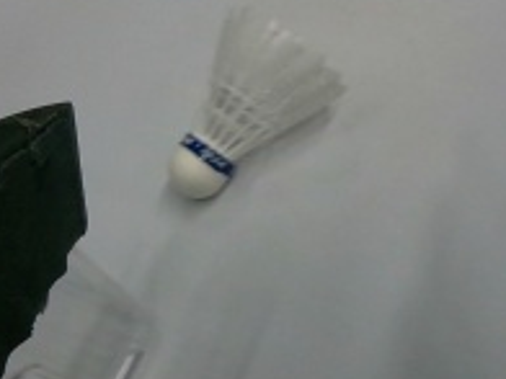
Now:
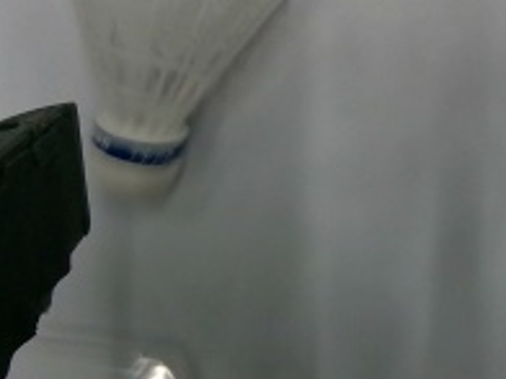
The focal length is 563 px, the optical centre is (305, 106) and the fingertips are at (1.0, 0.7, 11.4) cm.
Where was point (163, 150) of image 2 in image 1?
[222, 158]
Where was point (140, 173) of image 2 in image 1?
[201, 166]
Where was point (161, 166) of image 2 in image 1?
[215, 166]
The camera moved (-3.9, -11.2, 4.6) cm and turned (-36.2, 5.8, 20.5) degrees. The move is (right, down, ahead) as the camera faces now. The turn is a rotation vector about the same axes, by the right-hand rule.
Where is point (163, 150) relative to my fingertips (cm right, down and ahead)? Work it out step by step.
In image 1: (222, 158)
Lens distortion: small
Corrected for the turn = (222, 158) rotated by (36.2, -5.8, -20.5) degrees = (102, -180)
Parallax in y = -180 - 150 = -330 px
Pixels from centre = -180 - 106 = -286 px
Depth = (focal length * move down - pixels from centre * move ahead) / parallax = (563 * (-11.2) - (-286) * 4.6) / (-330) = (-6305.6 - (-1315.6)) / (-330) = -4990 / (-330) = 15.1 cm
Right of the camera = (x - centre x) * depth / focal length = (163 - 305) * 15.1 / 563 = -3.8 cm
Down from the camera = (y - centre y) * depth / focal length = (150 - 106) * 15.1 / 563 = 1.2 cm
Offset = (right, down, depth) - fingertips = (-3.8, 1.2, 15.1) - (1.0, 0.7, 11.4) = (-4.8, 0.5, 3.7) cm
Would closing now pinch that exact spot? no
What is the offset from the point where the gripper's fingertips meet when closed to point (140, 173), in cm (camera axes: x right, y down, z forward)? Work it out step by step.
In image 1: (201, 166)
Lens distortion: small
Corrected for the turn = (201, 166) rotated by (36.2, -5.8, -20.5) degrees = (84, -162)
Parallax in y = -162 - 173 = -335 px
Pixels from centre = -162 - 106 = -268 px
Depth = (focal length * move down - pixels from centre * move ahead) / parallax = (563 * (-11.2) - (-268) * 4.6) / (-335) = (-6305.6 - (-1232.8)) / (-335) = -5072.8 / (-335) = 15.1 cm
Right of the camera = (x - centre x) * depth / focal length = (140 - 305) * 15.1 / 563 = -4.4 cm
Down from the camera = (y - centre y) * depth / focal length = (173 - 106) * 15.1 / 563 = 1.8 cm
Offset = (right, down, depth) - fingertips = (-4.4, 1.8, 15.1) - (1.0, 0.7, 11.4) = (-5.4, 1.1, 3.7) cm
Would closing now pinch that exact spot? no
